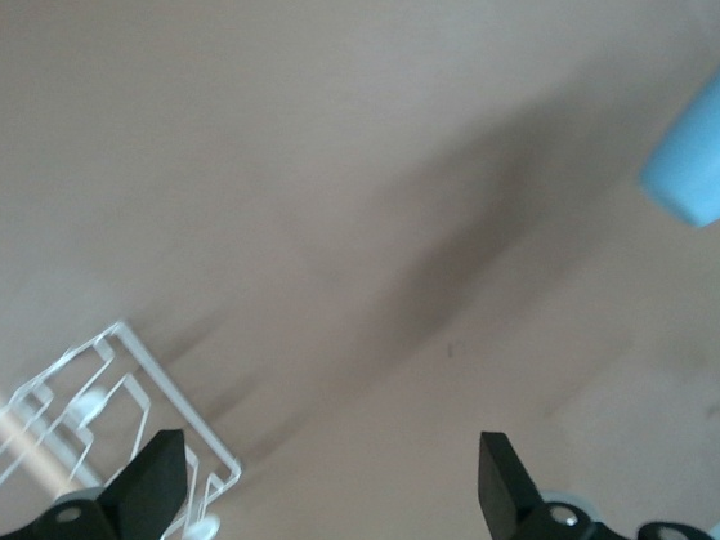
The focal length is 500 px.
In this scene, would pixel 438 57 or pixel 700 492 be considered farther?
pixel 700 492

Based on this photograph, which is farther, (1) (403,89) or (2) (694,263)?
(2) (694,263)

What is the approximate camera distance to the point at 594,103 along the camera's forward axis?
26.79 inches

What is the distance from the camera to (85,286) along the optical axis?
1.790ft

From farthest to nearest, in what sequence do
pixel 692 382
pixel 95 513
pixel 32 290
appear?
pixel 692 382 → pixel 32 290 → pixel 95 513

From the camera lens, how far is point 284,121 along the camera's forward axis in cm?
58.4

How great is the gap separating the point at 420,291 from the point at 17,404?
18.63 inches

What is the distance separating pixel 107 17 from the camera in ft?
1.753

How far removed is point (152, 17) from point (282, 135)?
186 millimetres

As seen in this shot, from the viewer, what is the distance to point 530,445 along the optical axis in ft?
2.265

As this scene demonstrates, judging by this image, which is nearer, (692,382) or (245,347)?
(245,347)

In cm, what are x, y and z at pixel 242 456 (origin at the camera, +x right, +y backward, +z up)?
(-14.1, -59.8, -22.5)

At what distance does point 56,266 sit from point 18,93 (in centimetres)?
18.3

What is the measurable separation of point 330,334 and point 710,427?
0.623 metres

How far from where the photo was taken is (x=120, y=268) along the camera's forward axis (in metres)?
0.552

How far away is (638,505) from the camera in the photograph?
742 millimetres

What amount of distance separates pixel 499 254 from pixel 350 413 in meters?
0.282

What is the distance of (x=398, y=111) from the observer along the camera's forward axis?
616mm

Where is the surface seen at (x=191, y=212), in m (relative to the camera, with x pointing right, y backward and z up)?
(-0.191, -0.567, 0.066)

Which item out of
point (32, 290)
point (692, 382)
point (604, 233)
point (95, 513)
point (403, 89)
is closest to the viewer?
point (95, 513)

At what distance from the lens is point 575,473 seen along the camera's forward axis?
71.1 centimetres

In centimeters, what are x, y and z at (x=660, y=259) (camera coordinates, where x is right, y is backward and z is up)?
(43.9, -72.2, 1.5)

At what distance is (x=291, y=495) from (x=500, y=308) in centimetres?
35.9
